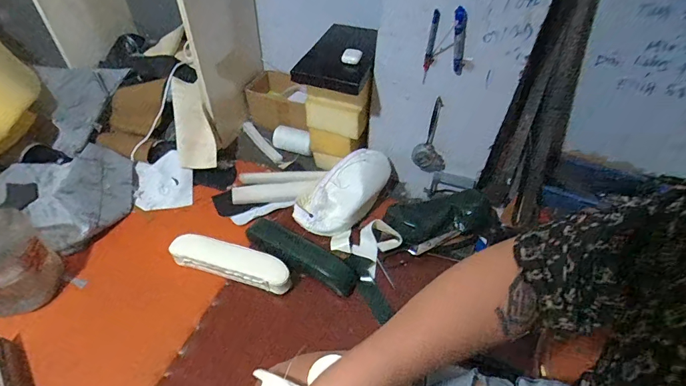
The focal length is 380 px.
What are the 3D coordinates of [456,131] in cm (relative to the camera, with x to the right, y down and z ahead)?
(29.9, -16.3, 101.2)

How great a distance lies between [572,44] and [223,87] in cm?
97.0

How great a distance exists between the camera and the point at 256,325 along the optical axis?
794mm

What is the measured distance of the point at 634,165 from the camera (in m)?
1.15

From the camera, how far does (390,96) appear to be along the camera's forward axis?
0.95 meters

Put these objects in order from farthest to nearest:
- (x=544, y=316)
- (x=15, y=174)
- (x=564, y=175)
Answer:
(x=564, y=175), (x=15, y=174), (x=544, y=316)

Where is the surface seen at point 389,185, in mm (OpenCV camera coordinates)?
(135, -22, 1110)

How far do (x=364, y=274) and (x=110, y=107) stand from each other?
36.84 inches

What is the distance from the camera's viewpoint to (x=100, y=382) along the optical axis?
739 mm

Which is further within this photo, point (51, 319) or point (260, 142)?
point (260, 142)

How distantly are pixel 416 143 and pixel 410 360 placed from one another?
0.78 m

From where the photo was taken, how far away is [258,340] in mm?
780

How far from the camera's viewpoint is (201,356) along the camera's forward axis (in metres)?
0.76

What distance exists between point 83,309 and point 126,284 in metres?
0.09

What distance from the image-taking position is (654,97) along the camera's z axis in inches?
41.33

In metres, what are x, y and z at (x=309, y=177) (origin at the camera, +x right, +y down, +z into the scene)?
(-0.093, -0.041, 1.052)

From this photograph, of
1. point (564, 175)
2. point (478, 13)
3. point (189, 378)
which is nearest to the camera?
point (189, 378)

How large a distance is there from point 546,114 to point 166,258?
3.616ft

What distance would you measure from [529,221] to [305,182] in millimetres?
709

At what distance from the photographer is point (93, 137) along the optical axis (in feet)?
3.64

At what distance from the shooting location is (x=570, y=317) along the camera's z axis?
1.063ft

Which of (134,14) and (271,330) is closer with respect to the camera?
(271,330)

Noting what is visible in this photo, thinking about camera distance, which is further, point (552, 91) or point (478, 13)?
point (552, 91)
